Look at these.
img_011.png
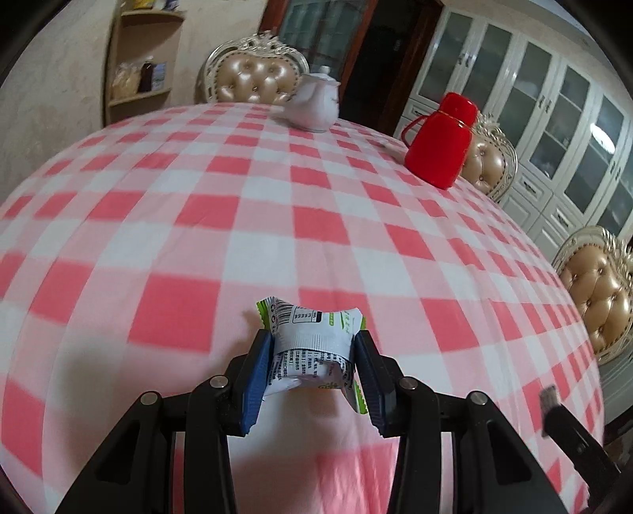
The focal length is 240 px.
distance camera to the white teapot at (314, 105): 0.423 metres.
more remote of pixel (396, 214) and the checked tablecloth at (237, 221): Pixel (396, 214).
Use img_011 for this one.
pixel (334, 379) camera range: 0.098 metres.
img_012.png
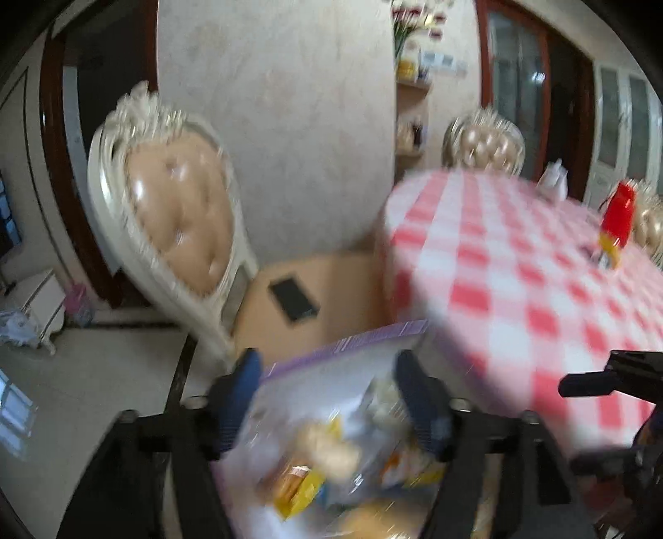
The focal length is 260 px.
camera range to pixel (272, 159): 0.967 metres.
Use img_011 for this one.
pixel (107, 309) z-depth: 0.116 metres.
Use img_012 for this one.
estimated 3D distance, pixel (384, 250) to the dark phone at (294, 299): 0.286 metres.
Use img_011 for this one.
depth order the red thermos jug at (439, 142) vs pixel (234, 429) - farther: The red thermos jug at (439, 142).
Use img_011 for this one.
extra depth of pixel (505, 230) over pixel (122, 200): 0.282 metres.
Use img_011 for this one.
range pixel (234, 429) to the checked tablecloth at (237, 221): 0.180 metres.
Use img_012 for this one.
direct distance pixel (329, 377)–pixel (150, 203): 0.383 metres.
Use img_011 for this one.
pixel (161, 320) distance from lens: 0.126 metres.
